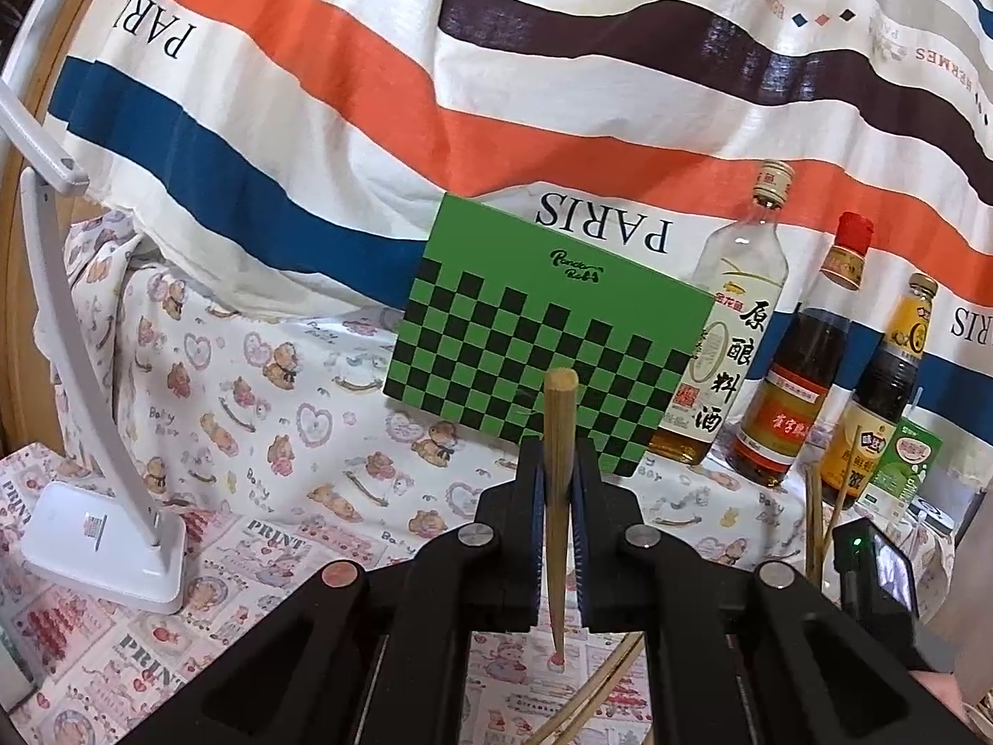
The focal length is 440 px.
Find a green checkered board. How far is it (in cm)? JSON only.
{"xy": [496, 315], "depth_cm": 25.3}
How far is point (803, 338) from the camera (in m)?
0.34
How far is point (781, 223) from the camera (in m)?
0.33
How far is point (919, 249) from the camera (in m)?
0.32
